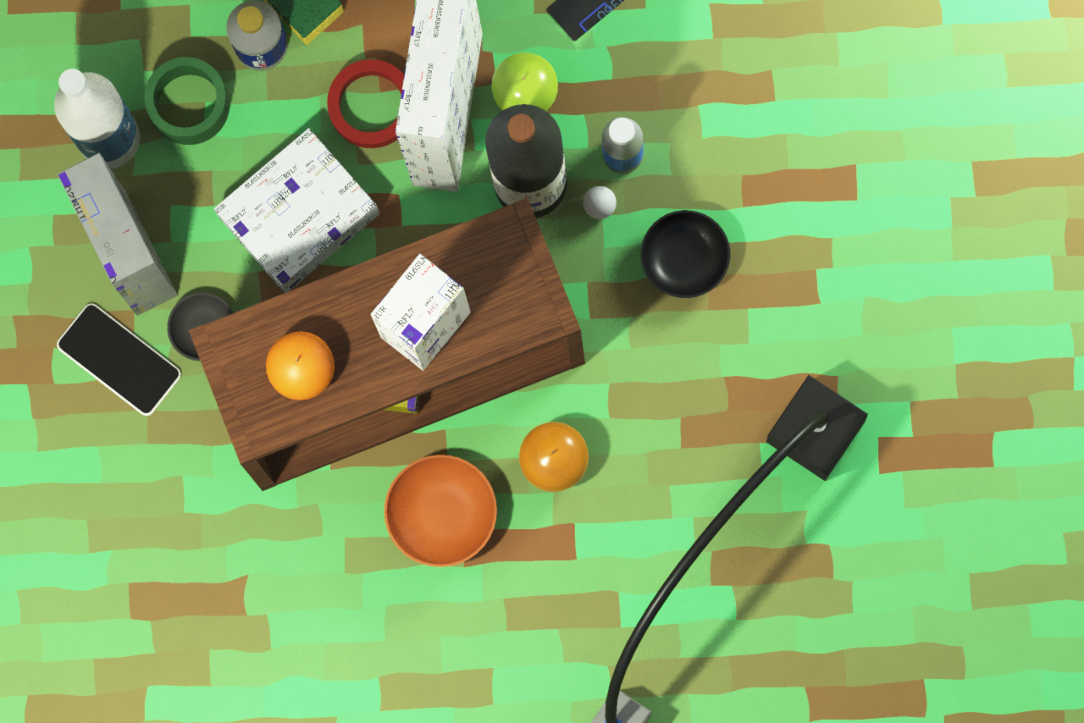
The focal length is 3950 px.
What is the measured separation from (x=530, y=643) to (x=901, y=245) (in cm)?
65.2

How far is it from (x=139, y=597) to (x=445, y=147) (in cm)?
66.8

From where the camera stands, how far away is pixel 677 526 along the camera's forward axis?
15.356ft

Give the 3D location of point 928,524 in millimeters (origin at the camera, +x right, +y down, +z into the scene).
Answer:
(458, 193, 4672)

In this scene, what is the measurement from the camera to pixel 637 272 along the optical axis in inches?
186.23

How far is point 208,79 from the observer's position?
15.643ft

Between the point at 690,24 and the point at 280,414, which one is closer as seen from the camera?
the point at 280,414

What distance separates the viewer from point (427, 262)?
14.181ft

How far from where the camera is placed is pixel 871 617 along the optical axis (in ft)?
15.28

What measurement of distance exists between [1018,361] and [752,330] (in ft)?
1.04

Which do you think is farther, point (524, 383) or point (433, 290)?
point (524, 383)

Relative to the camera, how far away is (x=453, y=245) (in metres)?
4.49

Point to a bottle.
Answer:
[257,35]

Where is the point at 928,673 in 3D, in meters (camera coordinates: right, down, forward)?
(0.455, 0.367, 4.644)

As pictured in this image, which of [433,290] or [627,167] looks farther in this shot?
[627,167]

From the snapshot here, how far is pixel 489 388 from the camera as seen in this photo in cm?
469.6

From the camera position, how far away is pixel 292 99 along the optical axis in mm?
4777

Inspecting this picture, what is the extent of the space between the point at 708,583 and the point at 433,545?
0.33 meters
